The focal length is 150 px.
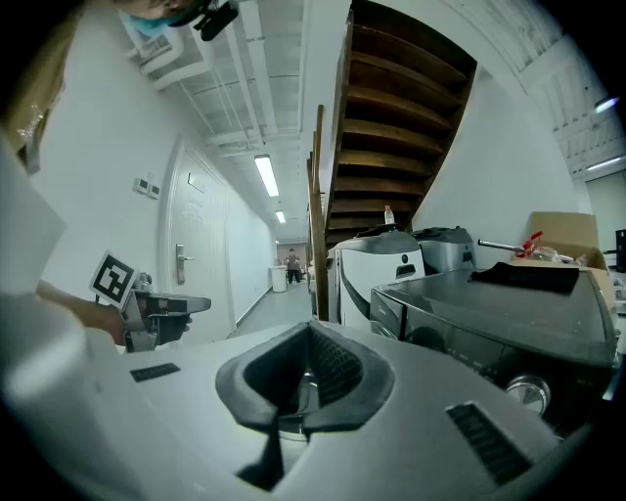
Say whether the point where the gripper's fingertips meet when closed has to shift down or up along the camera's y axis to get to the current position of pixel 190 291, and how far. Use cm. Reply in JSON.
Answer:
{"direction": "down", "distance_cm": 36.1}

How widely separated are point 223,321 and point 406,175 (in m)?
2.802

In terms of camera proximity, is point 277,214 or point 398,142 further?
point 277,214

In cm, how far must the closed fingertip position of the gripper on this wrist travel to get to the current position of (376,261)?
75.4

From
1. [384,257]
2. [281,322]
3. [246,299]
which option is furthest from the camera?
[246,299]

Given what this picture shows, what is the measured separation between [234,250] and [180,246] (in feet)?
3.777

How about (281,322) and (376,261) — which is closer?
(376,261)

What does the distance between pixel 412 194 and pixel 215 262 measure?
2.529m

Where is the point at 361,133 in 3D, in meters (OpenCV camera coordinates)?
(0.409, -0.918, 0.988)

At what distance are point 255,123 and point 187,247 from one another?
1365mm

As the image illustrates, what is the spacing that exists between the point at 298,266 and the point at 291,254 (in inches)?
15.24

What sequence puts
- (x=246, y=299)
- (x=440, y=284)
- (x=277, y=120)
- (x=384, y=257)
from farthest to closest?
(x=246, y=299), (x=277, y=120), (x=384, y=257), (x=440, y=284)

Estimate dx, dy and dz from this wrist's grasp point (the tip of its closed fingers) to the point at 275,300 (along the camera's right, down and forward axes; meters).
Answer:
(-0.790, 1.160, 3.062)

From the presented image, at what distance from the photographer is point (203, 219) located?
1424 millimetres

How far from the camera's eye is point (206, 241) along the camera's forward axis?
4.849 feet

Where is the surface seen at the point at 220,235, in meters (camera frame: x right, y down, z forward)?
(-1.203, -0.156, 1.792)

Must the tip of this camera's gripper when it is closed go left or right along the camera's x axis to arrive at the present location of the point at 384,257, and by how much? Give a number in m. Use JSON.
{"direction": "right", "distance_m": 0.413}

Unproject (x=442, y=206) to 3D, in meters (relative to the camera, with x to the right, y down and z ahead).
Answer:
(1.474, -0.449, 1.299)

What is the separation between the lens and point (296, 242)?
4.336m

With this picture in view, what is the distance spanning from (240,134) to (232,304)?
86.24 inches

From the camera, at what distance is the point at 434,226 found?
1.447m

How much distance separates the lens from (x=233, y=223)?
86.46 inches

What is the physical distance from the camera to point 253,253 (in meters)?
3.067

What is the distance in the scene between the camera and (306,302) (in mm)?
2860

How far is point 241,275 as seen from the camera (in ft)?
7.708

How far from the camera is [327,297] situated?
5.813 ft
